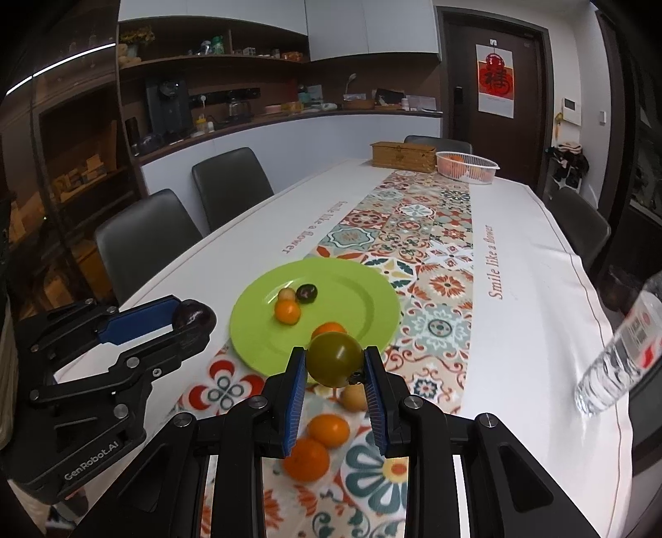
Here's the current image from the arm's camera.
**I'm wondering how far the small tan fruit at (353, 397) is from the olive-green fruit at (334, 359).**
137 mm

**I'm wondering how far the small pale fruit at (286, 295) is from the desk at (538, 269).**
461 mm

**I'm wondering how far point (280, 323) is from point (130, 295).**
712 mm

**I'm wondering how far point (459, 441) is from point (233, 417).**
70 mm

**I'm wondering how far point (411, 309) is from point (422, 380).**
109 mm

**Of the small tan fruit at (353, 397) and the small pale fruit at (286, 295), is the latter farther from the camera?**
yes

